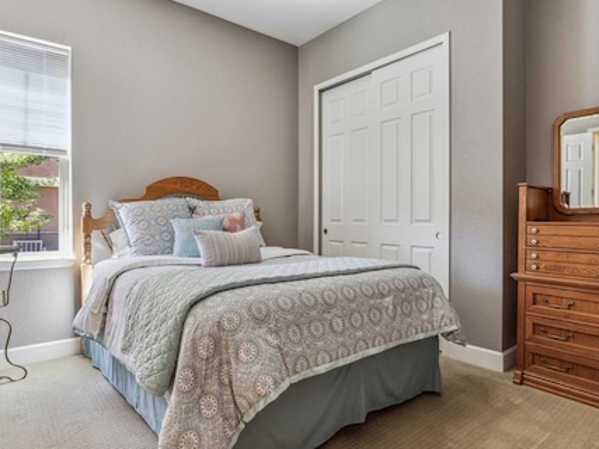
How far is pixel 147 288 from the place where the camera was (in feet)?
6.68

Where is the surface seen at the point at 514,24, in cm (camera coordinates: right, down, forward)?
(154, -144, 295)

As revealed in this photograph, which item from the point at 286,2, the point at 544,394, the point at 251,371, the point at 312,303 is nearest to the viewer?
the point at 251,371

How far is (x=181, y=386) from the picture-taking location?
4.88ft

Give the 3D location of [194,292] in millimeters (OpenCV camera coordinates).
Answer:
(-435, 281, 1715)

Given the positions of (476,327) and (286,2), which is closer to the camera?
(476,327)

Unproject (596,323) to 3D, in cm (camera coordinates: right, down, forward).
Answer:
(167, 56, 231)

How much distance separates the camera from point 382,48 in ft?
12.0

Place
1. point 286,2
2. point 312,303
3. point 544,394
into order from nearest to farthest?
point 312,303 → point 544,394 → point 286,2

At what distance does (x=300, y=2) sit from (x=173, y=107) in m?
1.48

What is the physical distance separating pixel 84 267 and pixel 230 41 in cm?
250

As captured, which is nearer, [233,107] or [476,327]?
[476,327]

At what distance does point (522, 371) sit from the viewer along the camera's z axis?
2619 millimetres

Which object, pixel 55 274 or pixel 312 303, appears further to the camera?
pixel 55 274

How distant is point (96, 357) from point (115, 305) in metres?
0.86

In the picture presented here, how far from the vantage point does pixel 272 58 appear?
4.41m

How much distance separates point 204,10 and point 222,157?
1.35 meters

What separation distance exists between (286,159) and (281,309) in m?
3.02

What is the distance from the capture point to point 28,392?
8.18 feet

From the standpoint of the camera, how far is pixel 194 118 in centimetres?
383

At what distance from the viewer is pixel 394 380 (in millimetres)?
2247

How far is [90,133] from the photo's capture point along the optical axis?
10.6ft

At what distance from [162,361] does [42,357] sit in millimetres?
1980
